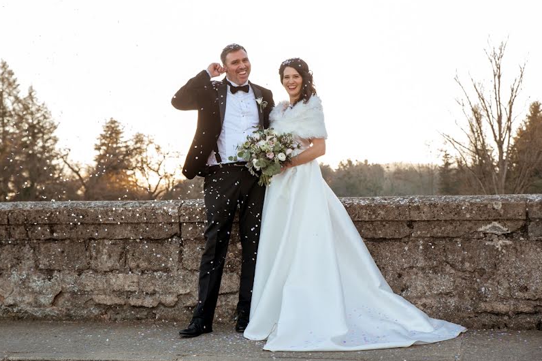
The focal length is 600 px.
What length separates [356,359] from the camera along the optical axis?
340 centimetres

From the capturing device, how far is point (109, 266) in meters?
4.60

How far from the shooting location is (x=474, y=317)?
415 centimetres

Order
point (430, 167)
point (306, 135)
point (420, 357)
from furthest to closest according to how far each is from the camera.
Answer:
point (430, 167) → point (306, 135) → point (420, 357)

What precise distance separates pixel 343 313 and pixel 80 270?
83.3 inches

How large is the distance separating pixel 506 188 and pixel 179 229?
55.2ft

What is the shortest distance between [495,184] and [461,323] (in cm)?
1499

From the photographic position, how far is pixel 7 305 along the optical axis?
15.5 feet

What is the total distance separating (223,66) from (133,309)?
77.6 inches

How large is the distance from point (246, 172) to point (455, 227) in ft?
4.91

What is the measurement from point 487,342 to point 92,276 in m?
2.87

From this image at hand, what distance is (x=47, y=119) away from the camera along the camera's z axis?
21.9 metres

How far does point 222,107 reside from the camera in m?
4.24

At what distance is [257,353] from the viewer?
3.62m

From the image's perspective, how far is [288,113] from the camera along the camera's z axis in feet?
13.9

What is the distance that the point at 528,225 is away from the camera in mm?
4071

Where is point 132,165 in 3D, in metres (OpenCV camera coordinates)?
(-4.76, -0.50, 20.51)

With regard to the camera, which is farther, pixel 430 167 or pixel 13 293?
pixel 430 167

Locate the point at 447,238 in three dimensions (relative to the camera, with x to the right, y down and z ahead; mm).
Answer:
(1221, 399, 4184)

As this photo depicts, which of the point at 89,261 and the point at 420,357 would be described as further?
the point at 89,261

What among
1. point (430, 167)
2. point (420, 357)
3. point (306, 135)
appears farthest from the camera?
point (430, 167)

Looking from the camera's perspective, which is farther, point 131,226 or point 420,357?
point 131,226

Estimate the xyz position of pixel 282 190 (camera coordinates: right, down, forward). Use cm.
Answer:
(8, 7, 419)
